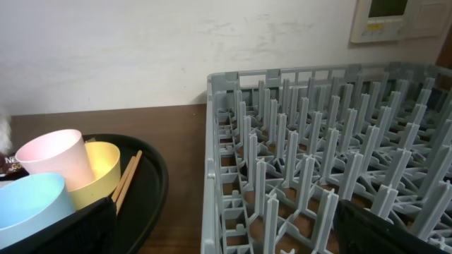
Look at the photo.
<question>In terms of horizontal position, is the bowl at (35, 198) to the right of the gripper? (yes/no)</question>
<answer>no</answer>
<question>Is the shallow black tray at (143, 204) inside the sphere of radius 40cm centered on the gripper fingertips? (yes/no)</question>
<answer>yes</answer>
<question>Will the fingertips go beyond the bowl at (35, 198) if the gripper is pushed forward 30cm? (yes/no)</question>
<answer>yes</answer>
